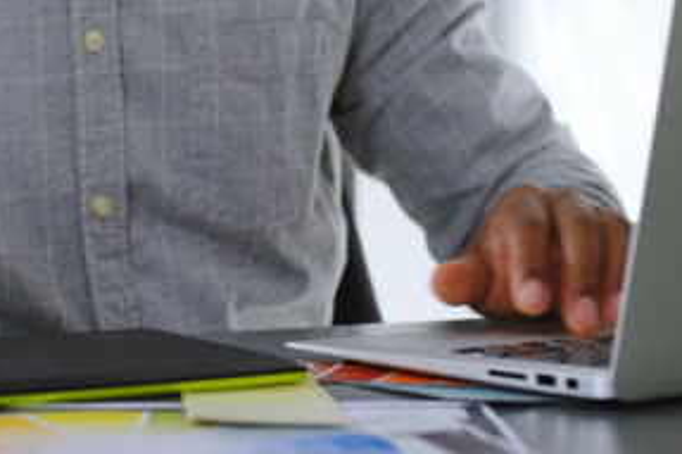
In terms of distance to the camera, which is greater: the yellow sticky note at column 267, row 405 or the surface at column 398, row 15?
The surface at column 398, row 15
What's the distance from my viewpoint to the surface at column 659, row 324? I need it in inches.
34 inches
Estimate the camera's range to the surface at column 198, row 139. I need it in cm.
149 centimeters
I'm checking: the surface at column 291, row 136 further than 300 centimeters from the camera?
No
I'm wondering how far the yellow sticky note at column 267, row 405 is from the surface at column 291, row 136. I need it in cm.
68 centimeters
